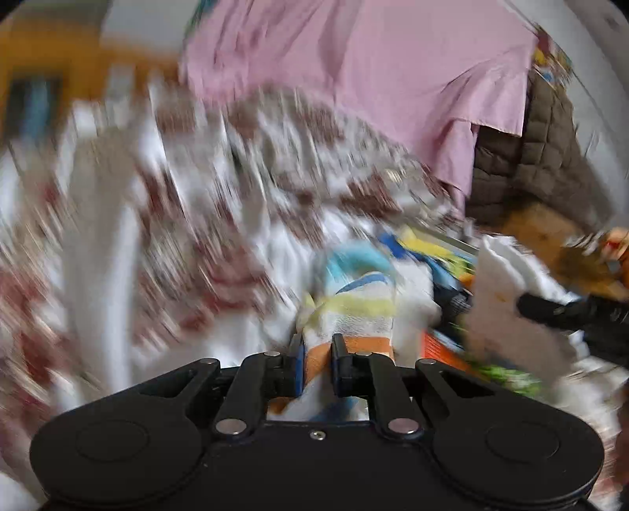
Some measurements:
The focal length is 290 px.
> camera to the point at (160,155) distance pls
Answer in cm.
21.8 cm.
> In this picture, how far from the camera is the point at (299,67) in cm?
86.6 cm.
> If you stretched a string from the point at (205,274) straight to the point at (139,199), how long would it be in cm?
8.1 cm.
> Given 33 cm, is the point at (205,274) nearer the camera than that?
Yes.
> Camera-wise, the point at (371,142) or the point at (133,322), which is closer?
The point at (133,322).
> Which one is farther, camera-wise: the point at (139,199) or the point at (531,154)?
The point at (531,154).
